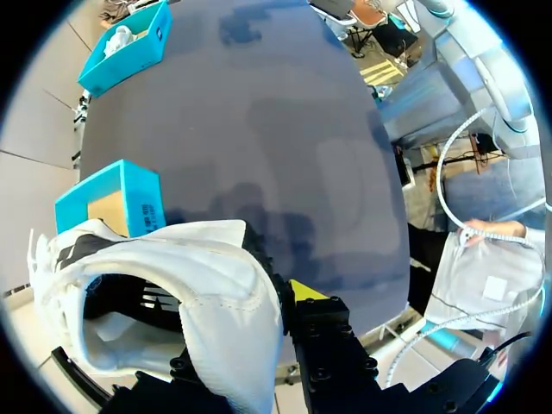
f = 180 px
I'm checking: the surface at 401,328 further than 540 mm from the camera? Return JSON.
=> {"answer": true}
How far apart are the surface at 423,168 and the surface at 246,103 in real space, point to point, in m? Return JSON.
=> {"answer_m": 1.35}
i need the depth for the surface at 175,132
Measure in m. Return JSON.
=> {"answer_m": 0.37}
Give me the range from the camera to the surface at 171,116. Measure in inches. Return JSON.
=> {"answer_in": 14}
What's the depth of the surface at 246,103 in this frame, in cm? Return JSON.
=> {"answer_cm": 39}
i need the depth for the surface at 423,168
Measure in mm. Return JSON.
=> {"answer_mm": 1017}
